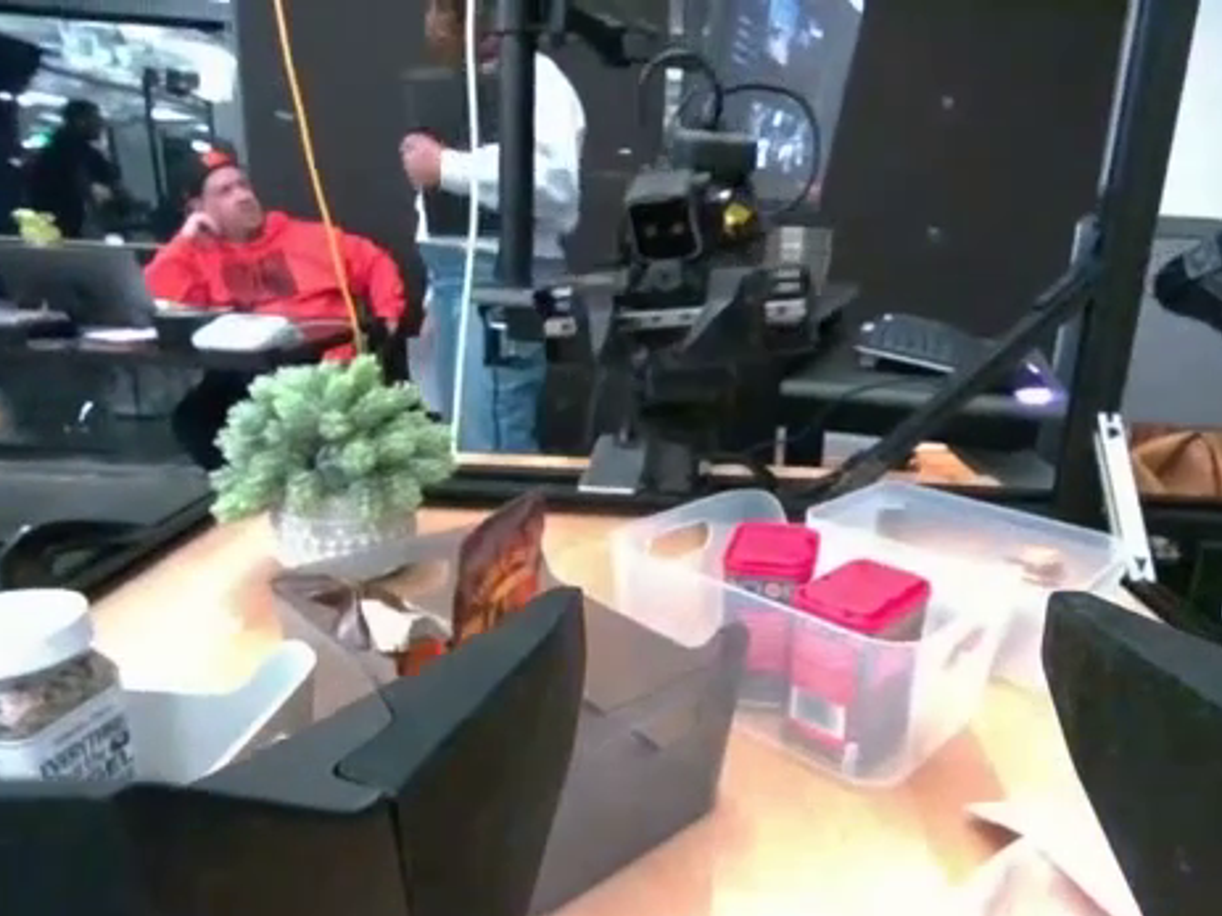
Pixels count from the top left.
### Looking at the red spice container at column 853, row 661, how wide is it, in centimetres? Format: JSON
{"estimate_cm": 5}

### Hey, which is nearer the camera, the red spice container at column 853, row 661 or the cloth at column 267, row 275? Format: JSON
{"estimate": "red spice container"}

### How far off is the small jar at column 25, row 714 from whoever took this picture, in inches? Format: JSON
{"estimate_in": 11}

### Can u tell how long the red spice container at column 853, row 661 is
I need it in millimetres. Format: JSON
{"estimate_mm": 101}

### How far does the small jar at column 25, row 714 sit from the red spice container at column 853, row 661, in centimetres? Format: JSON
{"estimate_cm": 31}

